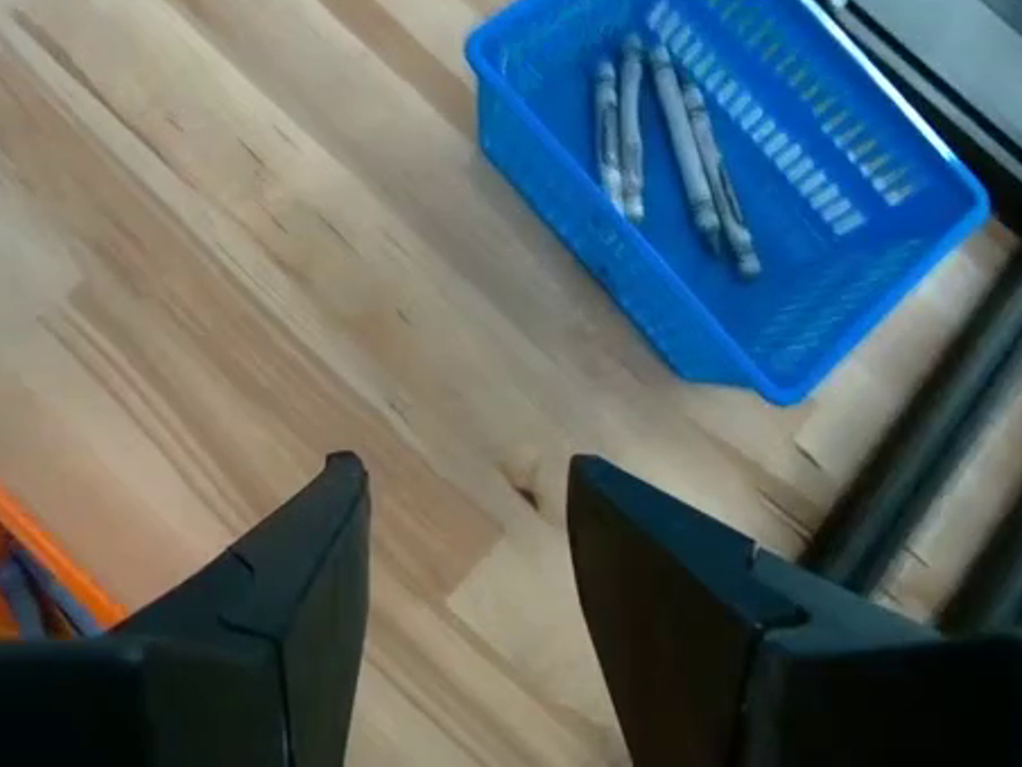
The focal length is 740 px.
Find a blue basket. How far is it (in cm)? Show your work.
Position in the image: (862, 200)
Edges: (586, 264), (840, 31)
Apparent span = sqrt((840 - 586)^2 + (264 - 31)^2) = 345 px
True span ≈ 11.6 cm
Depth = focal length * true span / apparent span = 740 * 11.6 / 345 = 24.9 cm
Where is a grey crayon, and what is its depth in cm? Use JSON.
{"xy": [665, 84], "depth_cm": 29.1}
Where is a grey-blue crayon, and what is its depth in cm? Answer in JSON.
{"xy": [631, 57], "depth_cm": 29.2}
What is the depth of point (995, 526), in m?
0.281
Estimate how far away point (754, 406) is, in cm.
28.1
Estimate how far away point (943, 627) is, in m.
0.264
